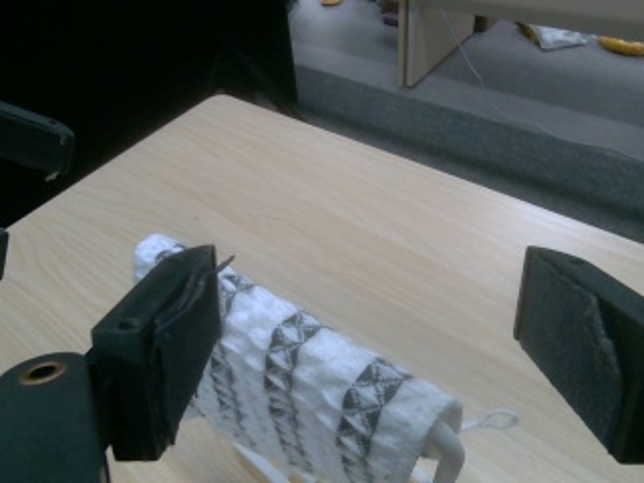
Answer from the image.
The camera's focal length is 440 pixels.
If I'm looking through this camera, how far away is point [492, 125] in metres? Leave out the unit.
1.54
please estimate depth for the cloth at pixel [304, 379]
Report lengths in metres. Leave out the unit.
0.14
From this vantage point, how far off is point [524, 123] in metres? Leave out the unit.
1.53
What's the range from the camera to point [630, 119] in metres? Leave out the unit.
1.49
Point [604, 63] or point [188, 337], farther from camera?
point [604, 63]
